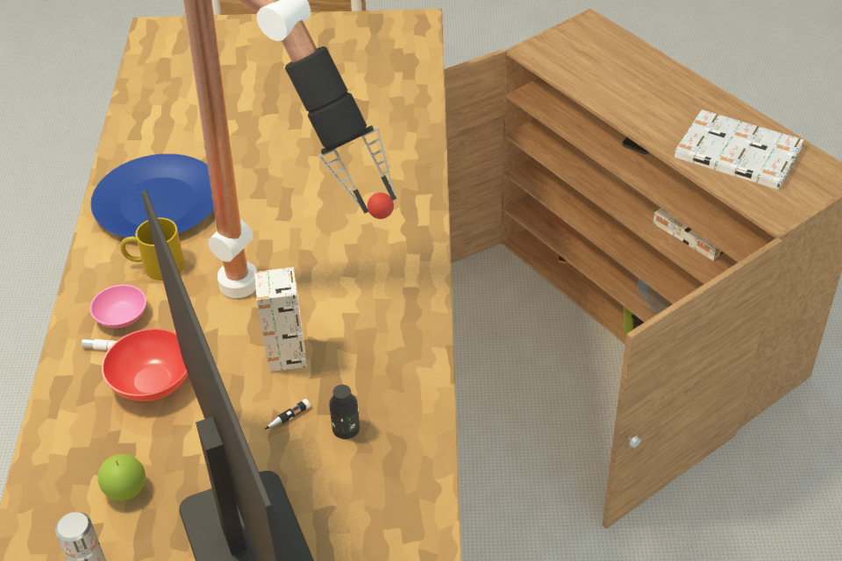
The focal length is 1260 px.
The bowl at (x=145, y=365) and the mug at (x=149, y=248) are twenty-three centimetres apart.
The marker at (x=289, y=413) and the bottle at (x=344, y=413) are twelve centimetres apart.
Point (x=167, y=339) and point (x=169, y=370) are six centimetres apart.
